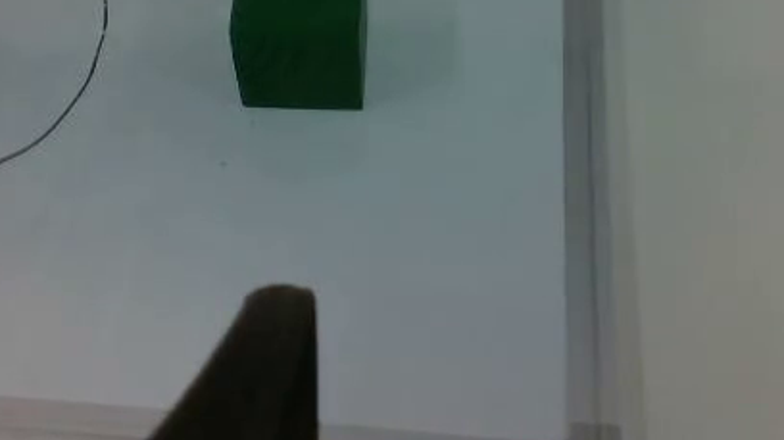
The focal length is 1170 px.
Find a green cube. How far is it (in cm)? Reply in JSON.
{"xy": [302, 22], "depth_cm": 42.9}
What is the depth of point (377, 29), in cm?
49.3
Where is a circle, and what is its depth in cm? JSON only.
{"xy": [98, 20], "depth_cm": 50.3}
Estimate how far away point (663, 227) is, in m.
0.432
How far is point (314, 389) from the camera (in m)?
0.109
